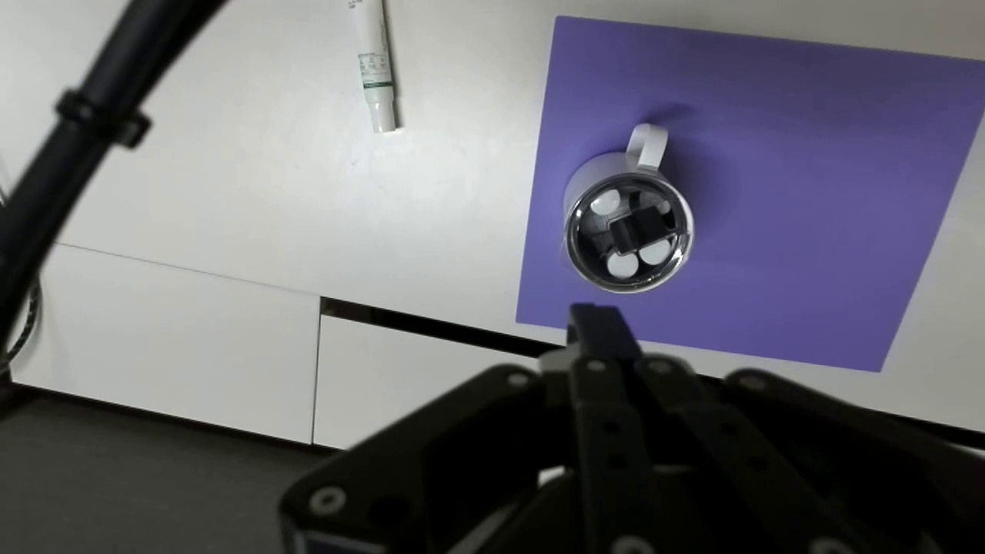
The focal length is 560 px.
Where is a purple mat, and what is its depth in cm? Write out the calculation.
Location: (799, 230)
Opposite edges: (731, 352), (773, 39)
Apparent size = √((773 − 731)² + (352 − 39)²) = 316 px
Real size ≈ 26.0 cm
Depth = focal length × real size / apparent size = 560 × 26.0 / 316 = 46.1 cm
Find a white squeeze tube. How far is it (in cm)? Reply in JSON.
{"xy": [375, 67], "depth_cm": 43.5}
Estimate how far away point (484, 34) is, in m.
0.44
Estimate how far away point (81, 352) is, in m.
0.59
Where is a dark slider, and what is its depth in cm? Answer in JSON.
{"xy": [640, 228], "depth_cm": 38.1}
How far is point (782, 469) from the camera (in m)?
0.09
